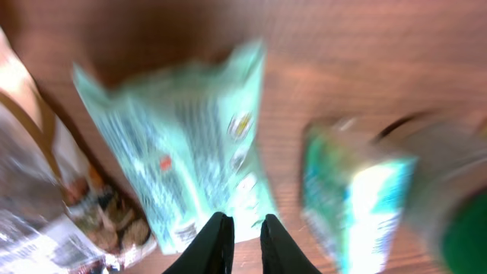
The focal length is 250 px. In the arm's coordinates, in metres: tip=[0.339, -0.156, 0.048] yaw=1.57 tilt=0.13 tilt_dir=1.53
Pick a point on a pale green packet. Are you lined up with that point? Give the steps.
Pale green packet: pixel (175, 120)
Where the gripper would land: (233, 170)
Error right in the image ≈ -0.025 m
Error up in the image ≈ 0.031 m
Image right, in the arm's axes = (cos(yaw), sin(yaw)) = (cos(1.57), sin(1.57)) = (0.001, 1.000)
Image up, in the arm's axes = (-sin(yaw), cos(yaw)) = (-1.000, 0.001)
Move = error right × image right + error up × image up = -0.025 × (0.001, 1.000) + 0.031 × (-1.000, 0.001) = (-0.031, -0.025) m
New position = tip + move = (0.339, -0.156) + (-0.031, -0.025) = (0.308, -0.181) m
Length of the move = √((-0.031)² + (-0.025)²) = 0.040 m
Lined up (within 0.02 m)? 0.040 ≥ 0.02, so no
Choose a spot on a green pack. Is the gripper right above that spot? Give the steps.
Green pack: pixel (358, 172)
Where the gripper would land: (233, 170)
Error right in the image ≈ 0.052 m
Error up in the image ≈ 0.012 m
Image right, in the arm's axes = (cos(yaw), sin(yaw)) = (cos(1.57), sin(1.57)) = (0.001, 1.000)
Image up, in the arm's axes = (-sin(yaw), cos(yaw)) = (-1.000, 0.001)
Move = error right × image right + error up × image up = 0.052 × (0.001, 1.000) + 0.012 × (-1.000, 0.001) = (-0.012, 0.052) m
New position = tip + move = (0.339, -0.156) + (-0.012, 0.052) = (0.327, -0.104) m
Length of the move = √((-0.012)² + 0.052²) = 0.053 m
Lined up (within 0.02 m)? 0.053 ≥ 0.02, so no
